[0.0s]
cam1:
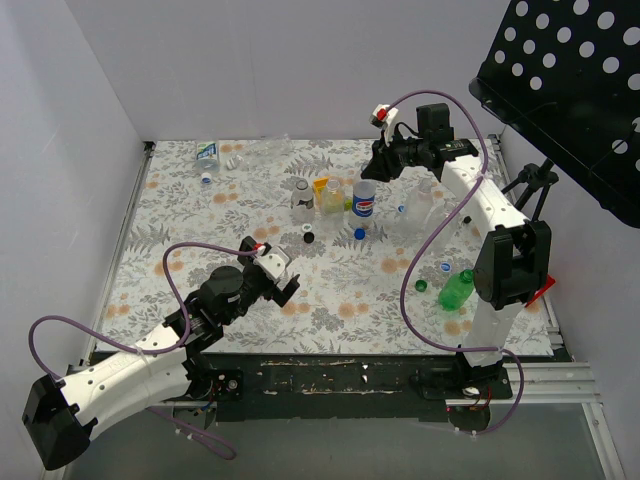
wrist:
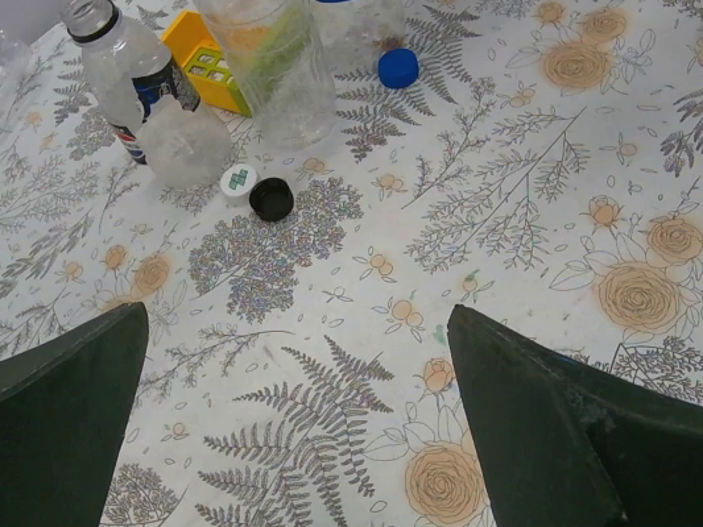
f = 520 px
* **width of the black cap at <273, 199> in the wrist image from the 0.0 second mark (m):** 0.031
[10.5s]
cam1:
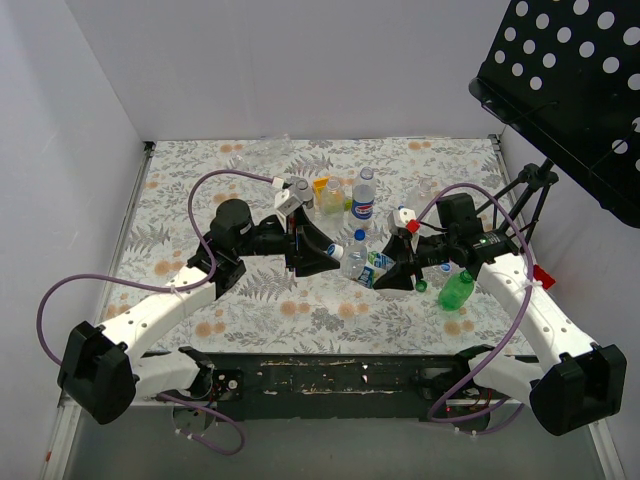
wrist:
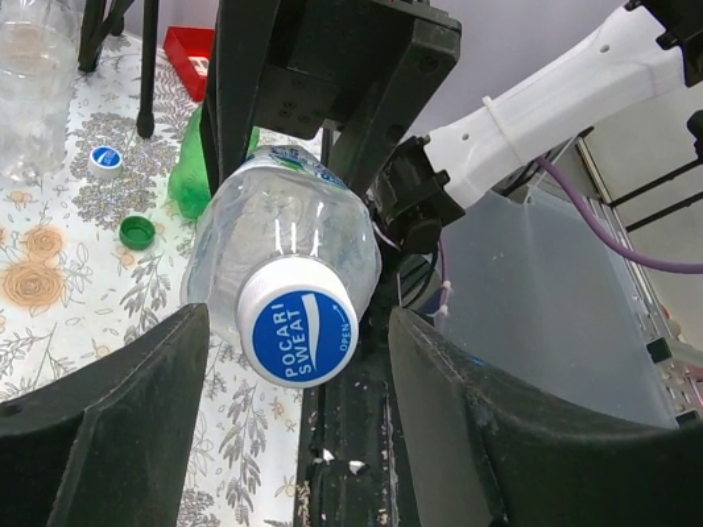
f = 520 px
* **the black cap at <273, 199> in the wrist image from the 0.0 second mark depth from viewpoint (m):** 0.373
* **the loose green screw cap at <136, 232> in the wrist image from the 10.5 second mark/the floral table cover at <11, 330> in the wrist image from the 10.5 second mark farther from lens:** loose green screw cap
